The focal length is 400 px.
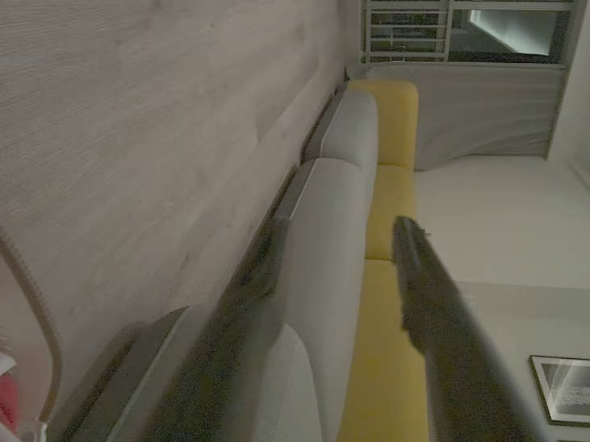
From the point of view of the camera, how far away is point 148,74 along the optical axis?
81.2cm

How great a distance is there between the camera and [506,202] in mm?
3349

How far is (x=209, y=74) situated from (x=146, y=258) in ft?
1.672

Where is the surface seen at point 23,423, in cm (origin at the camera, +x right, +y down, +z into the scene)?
(-26.6, 19.9, 43.5)

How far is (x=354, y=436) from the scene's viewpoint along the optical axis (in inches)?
56.37

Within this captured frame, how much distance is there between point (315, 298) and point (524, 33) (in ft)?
13.219

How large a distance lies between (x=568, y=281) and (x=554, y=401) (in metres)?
0.812

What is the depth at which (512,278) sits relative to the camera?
2575 millimetres

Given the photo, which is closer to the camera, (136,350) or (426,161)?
(136,350)

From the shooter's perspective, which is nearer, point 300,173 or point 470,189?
point 300,173

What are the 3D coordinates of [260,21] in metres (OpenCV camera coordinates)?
(-0.130, -0.722, 1.389)

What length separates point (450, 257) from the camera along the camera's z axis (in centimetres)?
274.0

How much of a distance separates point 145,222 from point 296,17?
4.759 feet

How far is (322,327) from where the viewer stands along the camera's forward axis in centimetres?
109.7

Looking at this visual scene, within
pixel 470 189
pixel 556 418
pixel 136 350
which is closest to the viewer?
pixel 136 350

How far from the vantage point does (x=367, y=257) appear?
231.8 cm

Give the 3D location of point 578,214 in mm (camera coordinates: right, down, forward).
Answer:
(2481, -36, 3162)

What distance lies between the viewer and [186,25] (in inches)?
36.54

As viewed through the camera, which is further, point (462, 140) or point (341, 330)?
point (462, 140)

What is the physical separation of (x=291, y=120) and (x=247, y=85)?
0.598 metres

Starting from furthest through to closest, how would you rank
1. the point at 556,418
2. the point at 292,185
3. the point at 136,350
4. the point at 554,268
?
the point at 554,268, the point at 556,418, the point at 292,185, the point at 136,350

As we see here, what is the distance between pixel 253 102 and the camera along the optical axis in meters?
1.410

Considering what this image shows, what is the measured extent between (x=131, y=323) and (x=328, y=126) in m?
1.703
